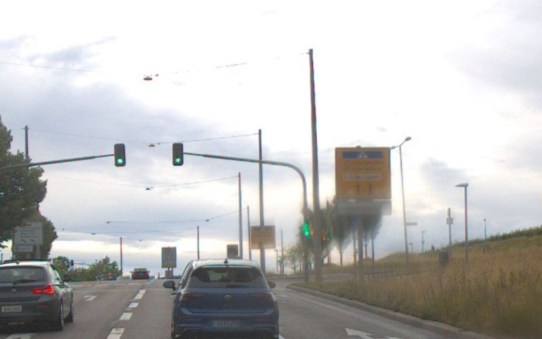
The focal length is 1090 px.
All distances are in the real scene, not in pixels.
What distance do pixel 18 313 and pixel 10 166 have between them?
39862mm

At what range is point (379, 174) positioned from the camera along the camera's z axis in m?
39.4

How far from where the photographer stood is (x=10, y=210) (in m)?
59.1

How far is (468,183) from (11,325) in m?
28.9

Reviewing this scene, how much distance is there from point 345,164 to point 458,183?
896 centimetres

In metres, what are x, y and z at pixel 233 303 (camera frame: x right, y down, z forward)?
(-0.57, 1.97, 16.73)

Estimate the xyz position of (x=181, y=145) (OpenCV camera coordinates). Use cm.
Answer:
(-442, -113, 5353)

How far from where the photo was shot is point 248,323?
16.7 meters

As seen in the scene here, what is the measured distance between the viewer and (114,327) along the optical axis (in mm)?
22926

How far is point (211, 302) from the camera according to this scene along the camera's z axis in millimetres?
16724

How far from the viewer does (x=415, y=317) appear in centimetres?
2434

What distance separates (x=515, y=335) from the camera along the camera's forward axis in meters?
18.1

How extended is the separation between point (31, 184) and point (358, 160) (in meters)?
26.6

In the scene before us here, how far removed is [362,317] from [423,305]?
162 centimetres

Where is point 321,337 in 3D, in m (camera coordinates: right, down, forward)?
(0.95, 2.99, 20.30)

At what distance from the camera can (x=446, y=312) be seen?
23382 millimetres

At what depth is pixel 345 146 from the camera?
130 feet
